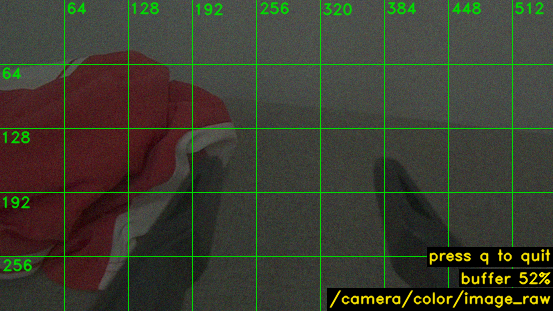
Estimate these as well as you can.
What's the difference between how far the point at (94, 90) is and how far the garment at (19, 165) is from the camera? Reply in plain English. The point at (94, 90) is 53 millimeters farther back.
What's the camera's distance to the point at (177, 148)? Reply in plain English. 252 millimeters.
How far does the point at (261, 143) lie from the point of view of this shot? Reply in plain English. The camera is 375 millimeters from the point at (261, 143).
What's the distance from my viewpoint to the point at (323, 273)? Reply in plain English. Around 252 millimeters.
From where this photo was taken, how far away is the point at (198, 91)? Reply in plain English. 321 millimeters or so.
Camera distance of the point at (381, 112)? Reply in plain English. Somewhere near 683 millimeters.
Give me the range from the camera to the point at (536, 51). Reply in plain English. The depth is 626 millimeters.
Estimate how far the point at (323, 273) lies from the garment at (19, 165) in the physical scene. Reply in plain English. Around 186 millimeters.
